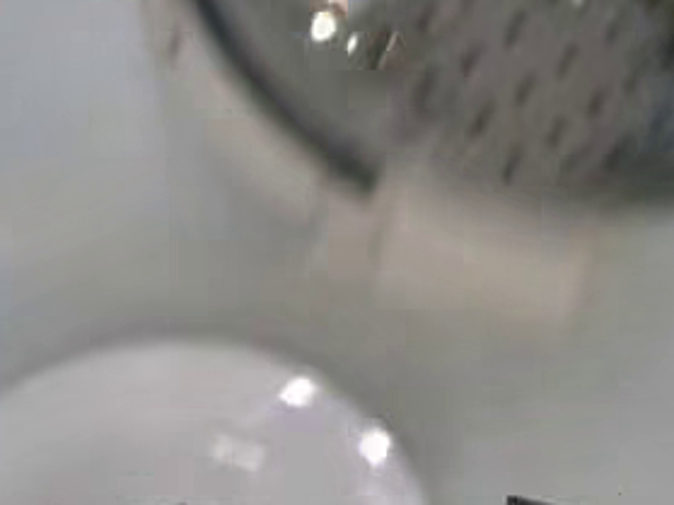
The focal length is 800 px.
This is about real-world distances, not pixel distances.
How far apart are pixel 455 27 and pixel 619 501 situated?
0.34 metres

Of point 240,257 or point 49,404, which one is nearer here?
point 49,404

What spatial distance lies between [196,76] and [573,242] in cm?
24.4

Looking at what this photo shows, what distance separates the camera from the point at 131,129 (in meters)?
0.44

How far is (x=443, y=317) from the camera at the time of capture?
19.00 inches

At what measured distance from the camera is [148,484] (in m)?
0.42

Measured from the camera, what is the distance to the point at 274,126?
0.30 m

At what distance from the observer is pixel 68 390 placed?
15.58 inches

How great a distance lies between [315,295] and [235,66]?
0.622 feet

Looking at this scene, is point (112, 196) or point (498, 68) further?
point (112, 196)

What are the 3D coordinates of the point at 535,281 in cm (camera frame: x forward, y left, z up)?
(28.3, -6.9, -1.1)

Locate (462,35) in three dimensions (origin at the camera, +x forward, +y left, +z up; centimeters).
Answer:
(33.5, -5.0, 8.7)

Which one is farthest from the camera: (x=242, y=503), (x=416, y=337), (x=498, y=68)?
(x=416, y=337)

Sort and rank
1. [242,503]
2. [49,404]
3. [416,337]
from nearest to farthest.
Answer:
[49,404], [242,503], [416,337]

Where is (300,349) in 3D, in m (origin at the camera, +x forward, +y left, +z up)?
(0.456, 0.021, -0.056)

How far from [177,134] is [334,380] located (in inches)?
6.47

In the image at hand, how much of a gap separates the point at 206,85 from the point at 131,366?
0.518 ft

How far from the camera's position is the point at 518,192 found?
0.892 ft

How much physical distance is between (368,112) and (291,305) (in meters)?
0.17

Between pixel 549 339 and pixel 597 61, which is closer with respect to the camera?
pixel 597 61

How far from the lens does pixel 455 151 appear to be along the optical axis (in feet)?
1.09

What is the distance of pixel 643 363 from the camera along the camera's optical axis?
52.2 centimetres

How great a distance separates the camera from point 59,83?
0.43 m
